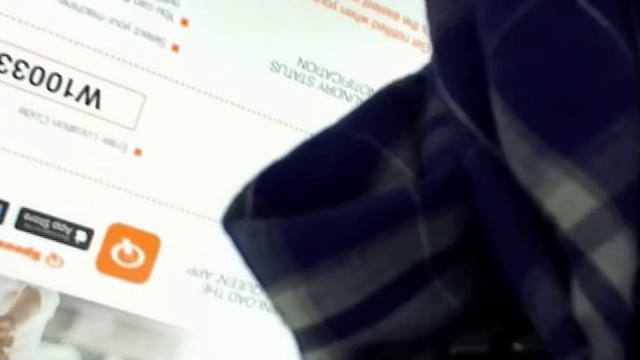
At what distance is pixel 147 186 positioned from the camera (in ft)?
1.935

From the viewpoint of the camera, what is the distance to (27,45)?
1.889ft

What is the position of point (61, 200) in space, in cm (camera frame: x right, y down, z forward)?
(-19.6, 1.7, 57.9)

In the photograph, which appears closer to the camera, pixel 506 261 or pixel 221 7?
pixel 506 261

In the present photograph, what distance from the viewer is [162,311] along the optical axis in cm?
59.0

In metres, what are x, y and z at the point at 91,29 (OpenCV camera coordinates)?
(-0.171, -0.113, 0.583)

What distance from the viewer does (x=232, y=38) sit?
23.60 inches

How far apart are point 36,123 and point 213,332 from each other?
210 millimetres

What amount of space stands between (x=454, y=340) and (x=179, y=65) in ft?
1.643

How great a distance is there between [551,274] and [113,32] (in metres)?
0.525

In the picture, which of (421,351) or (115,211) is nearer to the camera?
(421,351)

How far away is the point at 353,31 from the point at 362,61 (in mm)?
26

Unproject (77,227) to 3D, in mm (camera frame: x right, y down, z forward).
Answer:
(-184, 38, 581)

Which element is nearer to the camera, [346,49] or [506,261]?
[506,261]

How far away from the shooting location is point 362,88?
0.618 metres

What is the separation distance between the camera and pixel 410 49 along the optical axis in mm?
621

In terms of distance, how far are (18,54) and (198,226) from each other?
0.599ft

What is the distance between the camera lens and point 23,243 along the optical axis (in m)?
0.574

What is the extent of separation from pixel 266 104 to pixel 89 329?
0.225 m

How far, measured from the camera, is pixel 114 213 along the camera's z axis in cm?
58.5

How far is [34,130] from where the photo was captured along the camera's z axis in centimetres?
57.6
